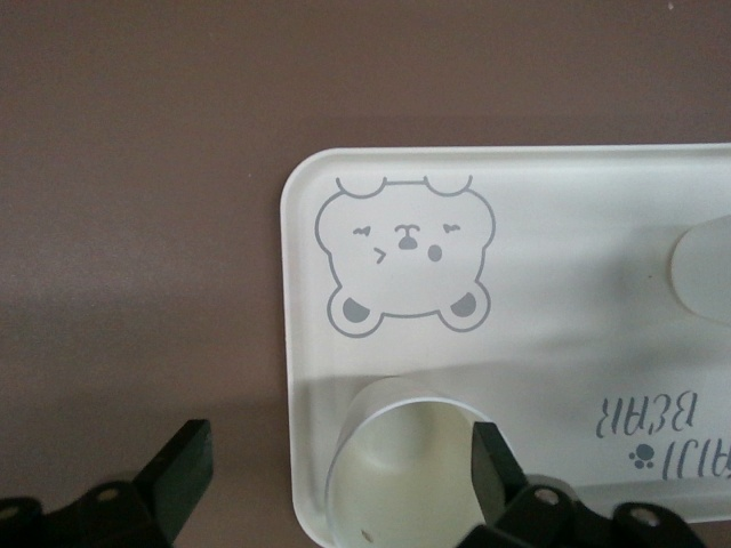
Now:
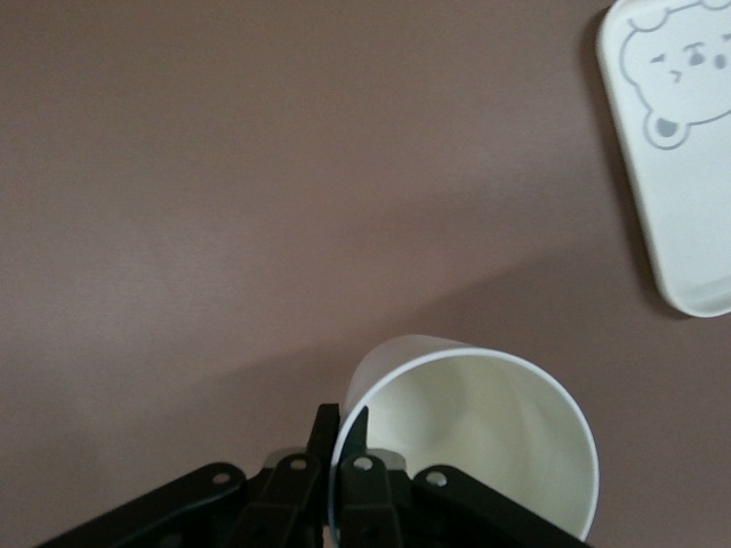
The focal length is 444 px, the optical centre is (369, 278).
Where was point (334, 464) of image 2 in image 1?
on the gripper
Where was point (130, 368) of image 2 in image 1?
out of view
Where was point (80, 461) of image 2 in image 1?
out of view
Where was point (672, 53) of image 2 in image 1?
[380, 228]
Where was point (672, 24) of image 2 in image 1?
[387, 197]
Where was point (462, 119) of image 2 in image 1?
[111, 239]
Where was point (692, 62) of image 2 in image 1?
[402, 245]
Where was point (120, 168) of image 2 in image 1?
out of view
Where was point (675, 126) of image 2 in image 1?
[366, 312]
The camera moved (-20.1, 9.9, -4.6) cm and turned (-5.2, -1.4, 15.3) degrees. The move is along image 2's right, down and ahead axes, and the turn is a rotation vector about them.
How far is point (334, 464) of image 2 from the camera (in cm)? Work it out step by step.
Same point in image 1: it moves with the camera, so can't triangulate
Estimated depth ≈ 12.7 cm
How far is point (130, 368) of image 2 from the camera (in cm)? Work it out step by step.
Same point in image 1: out of view, so can't triangulate
Estimated depth ≈ 28.8 cm
